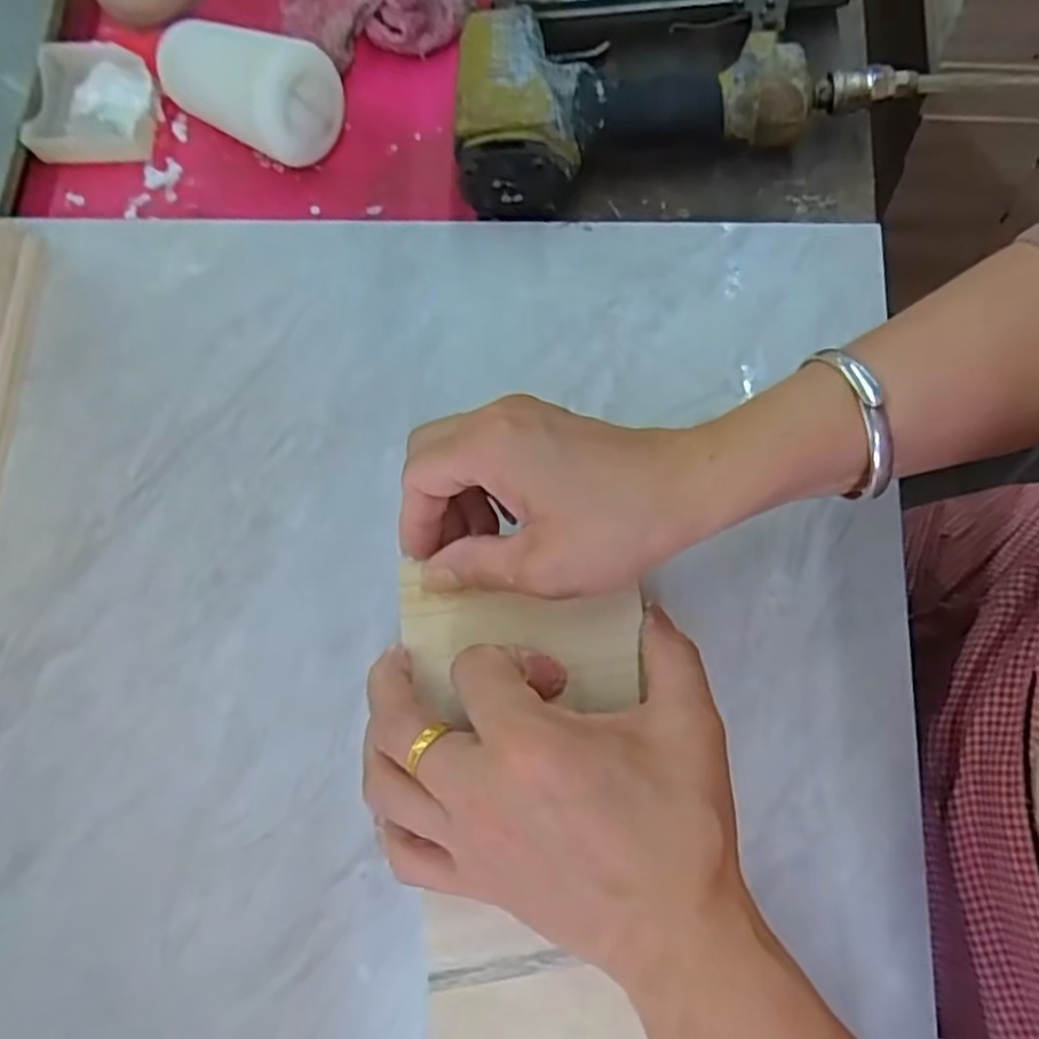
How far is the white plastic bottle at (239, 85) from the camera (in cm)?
45.0
